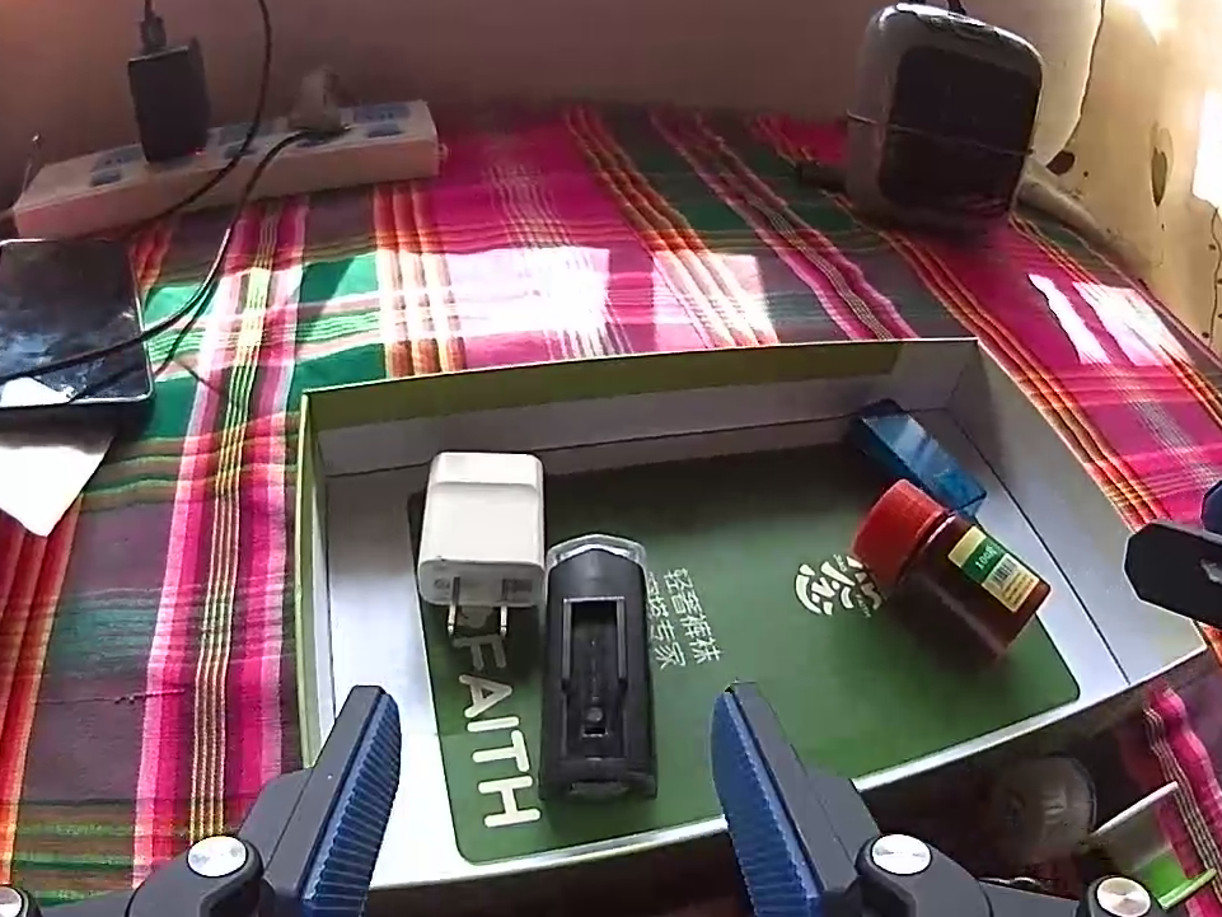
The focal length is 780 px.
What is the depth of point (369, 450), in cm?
23.9
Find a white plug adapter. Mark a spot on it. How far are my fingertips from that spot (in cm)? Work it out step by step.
Where the fingertips would meet: pixel (548, 707), depth ≈ 13.1 cm
White plug adapter: pixel (483, 515), depth ≈ 20.9 cm
Forward = object depth - fingertip depth = 20.9 - 13.1 = 7.8 cm
Right of the fingertips ≈ -1.8 cm
Down from the fingertips ≈ -3.1 cm
Straight-line distance = √(forward² + right² + down²) = √(7.8² + (-1.8)² + (-3.1)²) = 8.6 cm
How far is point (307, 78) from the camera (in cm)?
40.8
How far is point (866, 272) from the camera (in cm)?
36.7
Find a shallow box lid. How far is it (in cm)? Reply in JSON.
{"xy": [997, 449], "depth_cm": 25.9}
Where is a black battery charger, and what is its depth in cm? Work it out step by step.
Location: (602, 656)
Edge pixels: (544, 668), (649, 665)
Span in the image = √((649 - 544)² + (668 - 665)²) = 105 px
Real span ≈ 2.4 cm
Distance from the camera = focal length × real span / span in the image = 780 × 2.4 / 105 = 17.8 cm
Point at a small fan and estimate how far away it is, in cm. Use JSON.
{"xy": [939, 110], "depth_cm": 36.0}
